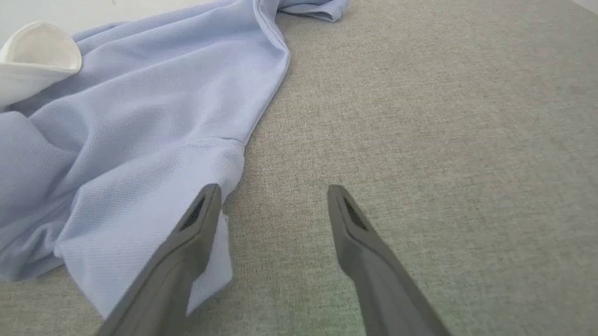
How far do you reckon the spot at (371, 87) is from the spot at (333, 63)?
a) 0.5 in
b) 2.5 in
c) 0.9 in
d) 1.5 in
d)
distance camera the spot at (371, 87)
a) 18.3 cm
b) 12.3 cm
a)
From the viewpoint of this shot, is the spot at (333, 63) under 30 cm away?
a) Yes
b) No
a)
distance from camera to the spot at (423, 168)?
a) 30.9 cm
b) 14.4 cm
b)
